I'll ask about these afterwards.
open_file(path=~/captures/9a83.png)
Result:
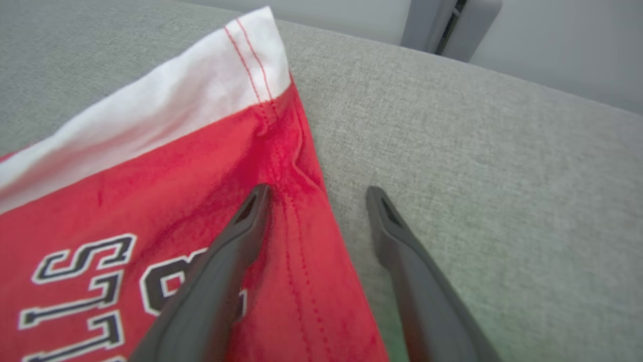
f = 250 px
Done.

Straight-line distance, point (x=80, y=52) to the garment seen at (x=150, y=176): 111 mm.
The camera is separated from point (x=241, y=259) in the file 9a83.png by 74 mm.
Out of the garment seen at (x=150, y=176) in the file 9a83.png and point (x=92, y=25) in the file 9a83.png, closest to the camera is the garment seen at (x=150, y=176) in the file 9a83.png.
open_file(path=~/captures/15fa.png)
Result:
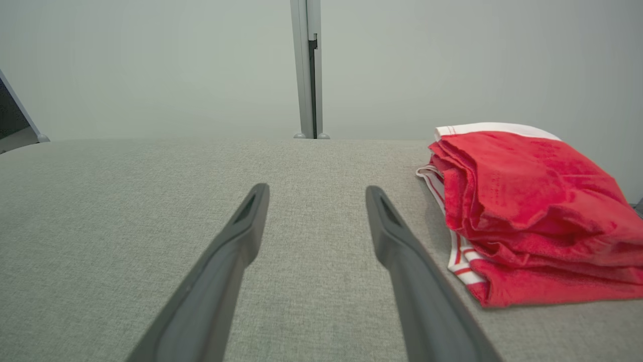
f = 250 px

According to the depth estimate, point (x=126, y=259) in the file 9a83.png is 84 mm from the camera.
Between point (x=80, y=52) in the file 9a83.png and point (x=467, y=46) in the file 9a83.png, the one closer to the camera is point (x=80, y=52) in the file 9a83.png.
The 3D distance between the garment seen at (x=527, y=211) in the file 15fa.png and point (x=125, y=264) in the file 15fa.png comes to 330 mm.
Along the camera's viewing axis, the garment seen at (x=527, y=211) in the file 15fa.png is 180 mm out.
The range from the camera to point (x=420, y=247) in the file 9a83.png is 74 mm.
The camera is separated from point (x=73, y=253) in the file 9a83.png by 85 mm.
